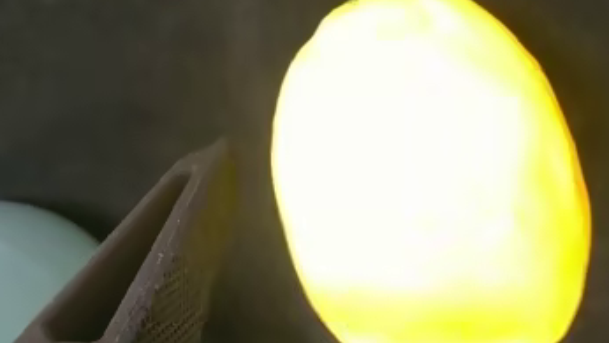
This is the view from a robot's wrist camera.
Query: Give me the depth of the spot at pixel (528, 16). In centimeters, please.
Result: Looks like 12.7 centimeters.
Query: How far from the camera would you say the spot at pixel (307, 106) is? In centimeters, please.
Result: Estimated at 10.2 centimeters.
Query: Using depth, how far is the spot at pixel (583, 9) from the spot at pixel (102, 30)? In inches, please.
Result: The distance is about 4.4 inches.
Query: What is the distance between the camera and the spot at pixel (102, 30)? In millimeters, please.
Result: 146 millimeters.
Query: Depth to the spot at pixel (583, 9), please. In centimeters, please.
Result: The camera is 12.4 centimeters from the spot at pixel (583, 9).
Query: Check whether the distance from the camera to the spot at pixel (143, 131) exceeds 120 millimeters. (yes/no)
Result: yes
